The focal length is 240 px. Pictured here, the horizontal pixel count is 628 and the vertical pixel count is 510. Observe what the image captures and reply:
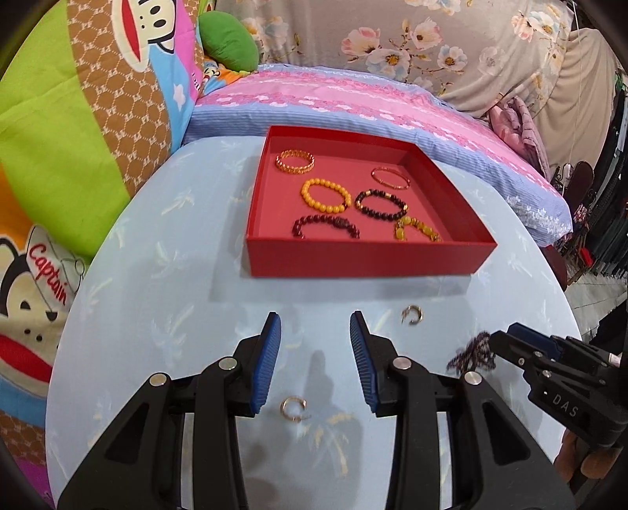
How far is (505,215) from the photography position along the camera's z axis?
1.133 feet

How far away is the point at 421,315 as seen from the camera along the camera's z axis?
0.632ft

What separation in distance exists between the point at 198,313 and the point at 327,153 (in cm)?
30.0

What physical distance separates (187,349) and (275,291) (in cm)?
8.7

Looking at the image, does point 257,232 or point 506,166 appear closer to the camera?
point 257,232

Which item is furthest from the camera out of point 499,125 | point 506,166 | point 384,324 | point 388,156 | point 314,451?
point 499,125

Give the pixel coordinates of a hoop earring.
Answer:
(411,315)

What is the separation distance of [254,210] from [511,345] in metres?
0.233

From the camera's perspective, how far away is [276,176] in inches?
12.05

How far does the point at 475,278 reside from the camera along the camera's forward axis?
0.760 feet

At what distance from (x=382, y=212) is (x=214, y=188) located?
0.212m

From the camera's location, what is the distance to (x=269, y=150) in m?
0.336

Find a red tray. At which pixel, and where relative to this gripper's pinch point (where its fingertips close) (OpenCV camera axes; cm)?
(365,265), offset (4.3, -2.6, 6.7)

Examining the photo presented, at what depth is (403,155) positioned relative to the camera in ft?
1.206

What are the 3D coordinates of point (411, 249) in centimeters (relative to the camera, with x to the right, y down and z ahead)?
(7.9, -0.4, 18.5)

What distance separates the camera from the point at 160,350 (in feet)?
0.480

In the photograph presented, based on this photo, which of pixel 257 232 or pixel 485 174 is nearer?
pixel 257 232

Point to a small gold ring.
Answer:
(293,408)

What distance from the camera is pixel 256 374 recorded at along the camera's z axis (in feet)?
0.242

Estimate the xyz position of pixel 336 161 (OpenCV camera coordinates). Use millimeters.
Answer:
(35, -144, 354)
